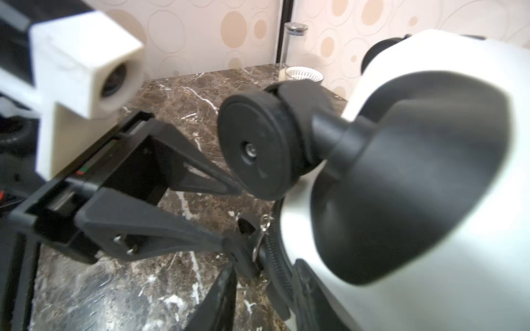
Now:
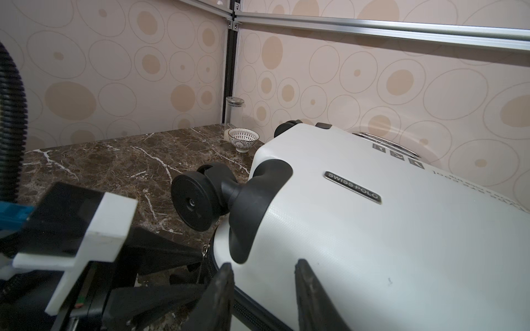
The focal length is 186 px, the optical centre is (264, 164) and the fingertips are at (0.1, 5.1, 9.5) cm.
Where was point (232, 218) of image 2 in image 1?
[345, 193]
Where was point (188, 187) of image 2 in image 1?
[245, 120]
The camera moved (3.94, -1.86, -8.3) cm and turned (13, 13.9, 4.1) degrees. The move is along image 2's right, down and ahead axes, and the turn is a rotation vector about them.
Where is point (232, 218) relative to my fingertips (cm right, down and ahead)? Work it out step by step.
Same point in image 1: (345, 193)
Lens distortion: small
Corrected for the turn = (345, 193) rotated by (-13, -13.9, -4.1) degrees = (302, 230)
Shift in x = 302 − 232 = 70 px
Pixels from centre = 302 − 264 = 38 px
Depth = (focal length × move right − pixels from centre × move ahead) ÷ shift = (186 × 3.94 − 38 × (-8.3)) ÷ 70 = (732.84 − (-315.4)) ÷ 70 = 1048.24 ÷ 70 = 15.0 cm
Right of the camera ≈ -2.6 cm
Down from the camera ≈ 4.1 cm
From the fingertips = (right, down, depth) − fingertips = (-2.6, 4.1, 15.0) − (0.1, 5.1, 9.5) = (-2.7, -1.0, 5.5) cm
Is that point where the fingertips would close? no
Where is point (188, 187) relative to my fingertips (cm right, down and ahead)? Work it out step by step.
Same point in image 1: (245, 120)
Lens distortion: small, but non-square pixels can throw off triangulation
Estimated depth ≈ 17.2 cm
Right of the camera = (x − centre x) × depth ÷ focal length = (188 − 264) × 17.2 ÷ 186 = -7.0 cm
Down from the camera = (y − centre y) × depth ÷ focal length = (187 − 164) × 17.2 ÷ 186 = 2.1 cm
From the fingertips = (right, down, depth) − fingertips = (-7.0, 2.1, 17.2) − (0.1, 5.1, 9.5) = (-7.1, -3.0, 7.7) cm
Is that point where the fingertips would close? no
